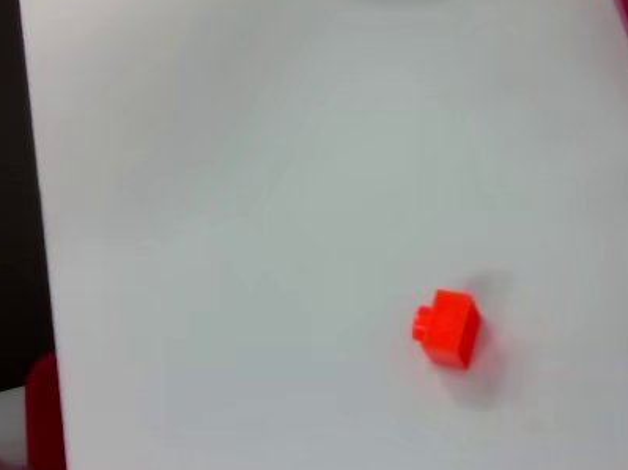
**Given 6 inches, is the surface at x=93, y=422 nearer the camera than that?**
no

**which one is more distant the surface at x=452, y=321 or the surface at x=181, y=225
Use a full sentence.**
In this photo, of the surface at x=452, y=321 and the surface at x=181, y=225, the more distant one is the surface at x=181, y=225.

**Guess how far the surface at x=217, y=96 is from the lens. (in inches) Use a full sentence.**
The camera sees the surface at x=217, y=96 at a depth of 11.7 inches.

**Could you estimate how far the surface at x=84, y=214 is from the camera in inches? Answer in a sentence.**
The camera's distance to the surface at x=84, y=214 comes out to 11.6 inches.

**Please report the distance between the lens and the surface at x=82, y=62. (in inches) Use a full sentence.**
From where the picture was taken, the surface at x=82, y=62 is about 12.5 inches away.

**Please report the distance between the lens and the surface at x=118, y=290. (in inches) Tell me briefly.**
The surface at x=118, y=290 sits 11.1 inches from the camera.

